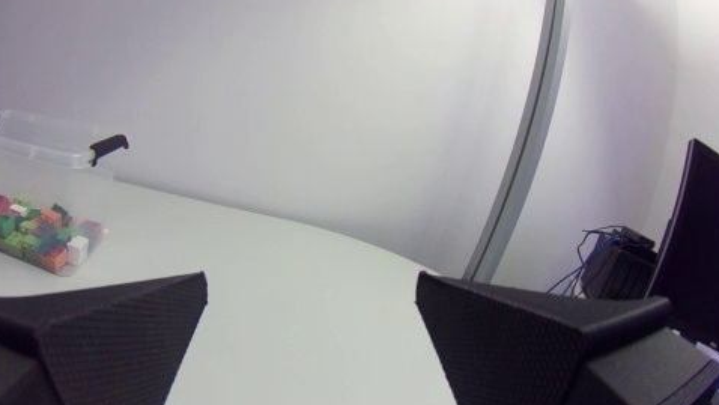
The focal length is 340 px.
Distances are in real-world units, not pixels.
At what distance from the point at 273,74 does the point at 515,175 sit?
588 millimetres

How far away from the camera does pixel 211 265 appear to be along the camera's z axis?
506mm

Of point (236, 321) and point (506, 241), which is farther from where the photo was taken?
point (506, 241)

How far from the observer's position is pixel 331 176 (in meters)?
0.837

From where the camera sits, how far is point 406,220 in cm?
93.3

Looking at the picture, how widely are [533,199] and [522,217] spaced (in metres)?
0.070

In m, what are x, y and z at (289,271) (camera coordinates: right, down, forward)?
(-0.121, 0.122, 0.583)

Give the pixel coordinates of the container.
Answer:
(26,143)

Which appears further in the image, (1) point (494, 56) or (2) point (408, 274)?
(1) point (494, 56)

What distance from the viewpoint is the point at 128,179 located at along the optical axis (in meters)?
0.703

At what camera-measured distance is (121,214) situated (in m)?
0.541

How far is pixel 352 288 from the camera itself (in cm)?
59.6

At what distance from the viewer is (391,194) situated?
896 mm

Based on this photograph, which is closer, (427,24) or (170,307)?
(170,307)

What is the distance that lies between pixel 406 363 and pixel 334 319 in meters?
0.125

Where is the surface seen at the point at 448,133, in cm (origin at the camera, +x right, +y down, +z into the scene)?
(24.1, -18.2, 88.1)

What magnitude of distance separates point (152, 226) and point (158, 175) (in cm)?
22.7

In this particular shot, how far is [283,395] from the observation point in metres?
0.316
